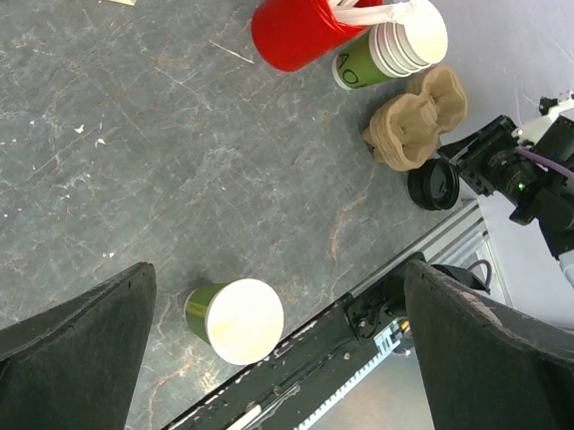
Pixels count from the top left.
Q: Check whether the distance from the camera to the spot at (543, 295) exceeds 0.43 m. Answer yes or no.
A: yes
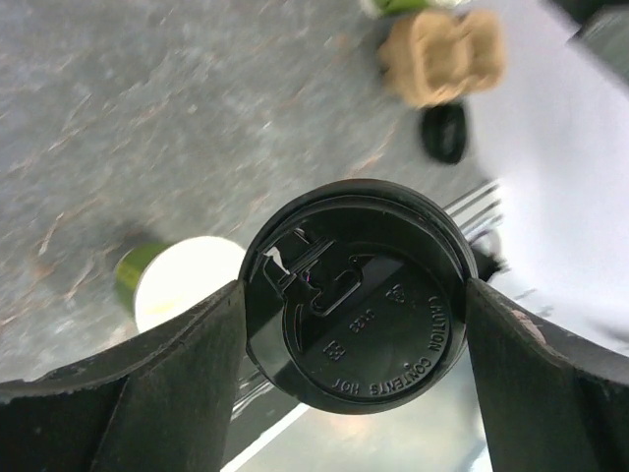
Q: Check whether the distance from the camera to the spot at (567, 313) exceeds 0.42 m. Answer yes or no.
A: yes
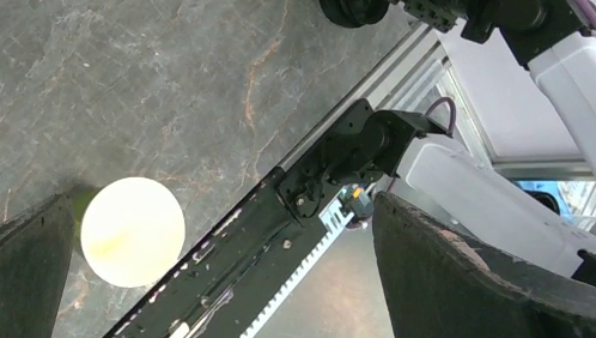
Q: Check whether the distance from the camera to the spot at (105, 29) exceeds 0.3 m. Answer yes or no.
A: yes
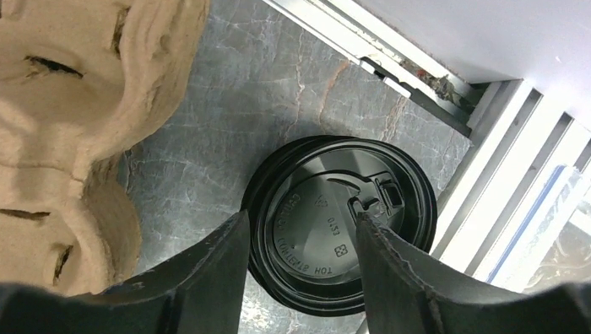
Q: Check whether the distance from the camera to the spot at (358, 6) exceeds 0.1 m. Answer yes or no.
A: yes
